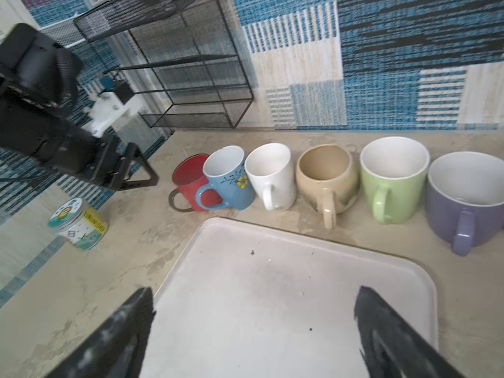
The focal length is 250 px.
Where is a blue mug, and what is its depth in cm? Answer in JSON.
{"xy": [238, 195], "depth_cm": 46.9}
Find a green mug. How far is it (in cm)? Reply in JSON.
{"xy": [394, 158], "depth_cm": 37.4}
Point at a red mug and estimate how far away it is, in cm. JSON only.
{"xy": [189, 178], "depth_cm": 49.4}
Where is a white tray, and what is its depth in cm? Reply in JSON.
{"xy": [240, 305], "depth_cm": 36.4}
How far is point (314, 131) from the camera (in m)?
0.63
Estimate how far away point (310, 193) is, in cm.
38.8
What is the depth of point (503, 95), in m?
0.43
